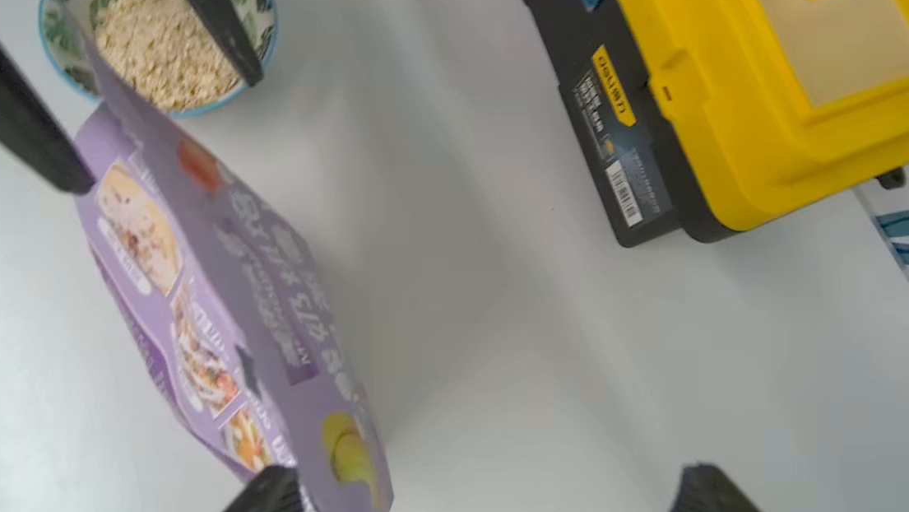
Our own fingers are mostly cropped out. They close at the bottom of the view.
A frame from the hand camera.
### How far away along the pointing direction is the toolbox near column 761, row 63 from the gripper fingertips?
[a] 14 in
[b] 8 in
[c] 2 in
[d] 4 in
[b]

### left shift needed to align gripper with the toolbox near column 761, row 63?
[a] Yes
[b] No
[b]

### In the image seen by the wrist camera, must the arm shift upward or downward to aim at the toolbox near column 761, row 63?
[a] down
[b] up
[b]

